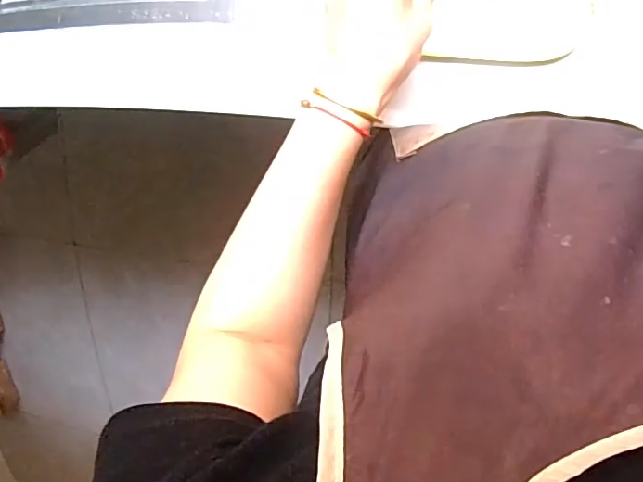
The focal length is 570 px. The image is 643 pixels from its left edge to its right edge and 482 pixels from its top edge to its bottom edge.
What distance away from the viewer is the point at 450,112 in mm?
432

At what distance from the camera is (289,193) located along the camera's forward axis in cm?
37.6

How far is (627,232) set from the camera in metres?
0.258

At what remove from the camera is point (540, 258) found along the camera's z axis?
24.5 centimetres

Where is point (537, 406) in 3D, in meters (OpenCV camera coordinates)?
(0.075, 0.059, 0.186)

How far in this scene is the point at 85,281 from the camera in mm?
1542

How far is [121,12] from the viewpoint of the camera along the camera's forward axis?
48.5 cm

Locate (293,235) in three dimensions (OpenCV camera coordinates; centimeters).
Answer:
(-1.8, -0.4, 37.2)

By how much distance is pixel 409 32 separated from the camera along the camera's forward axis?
1.201ft

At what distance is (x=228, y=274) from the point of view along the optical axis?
14.86 inches

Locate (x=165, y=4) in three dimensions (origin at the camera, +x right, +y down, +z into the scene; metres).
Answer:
(-0.151, -0.214, 0.481)

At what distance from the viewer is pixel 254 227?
1.248ft
